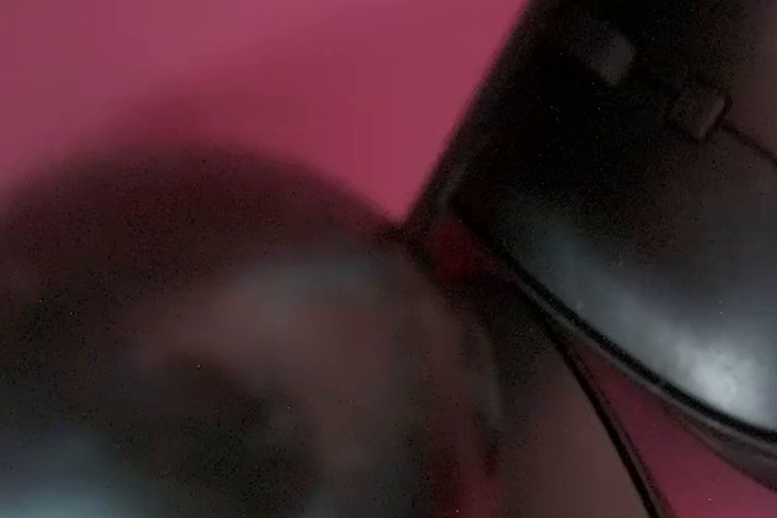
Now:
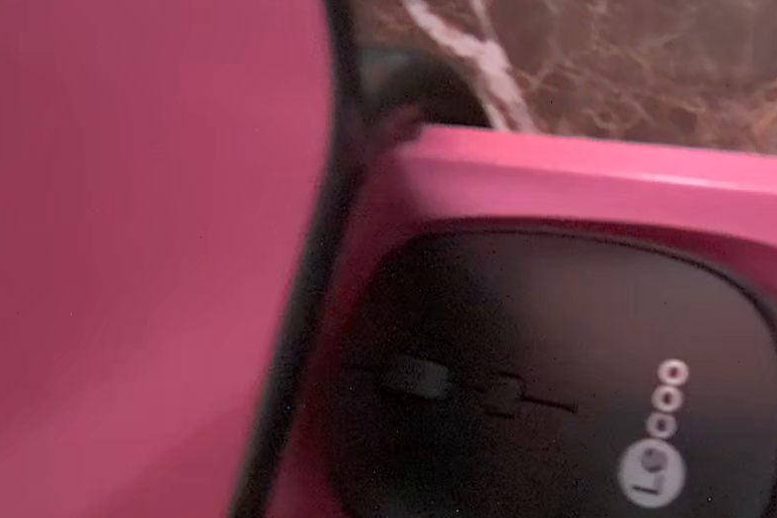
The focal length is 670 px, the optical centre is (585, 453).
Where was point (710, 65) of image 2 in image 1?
out of view
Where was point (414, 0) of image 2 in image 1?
out of view
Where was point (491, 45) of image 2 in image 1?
out of view
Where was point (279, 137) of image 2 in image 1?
out of view
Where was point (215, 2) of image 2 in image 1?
out of view
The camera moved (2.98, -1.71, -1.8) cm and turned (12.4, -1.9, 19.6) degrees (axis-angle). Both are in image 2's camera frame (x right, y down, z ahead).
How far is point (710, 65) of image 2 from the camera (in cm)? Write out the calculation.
Match in image 1: out of view, so can't triangulate
Estimated depth: about 14.6 cm
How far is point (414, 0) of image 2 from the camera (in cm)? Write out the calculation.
Match in image 1: out of view, so can't triangulate
Estimated depth: about 16.8 cm
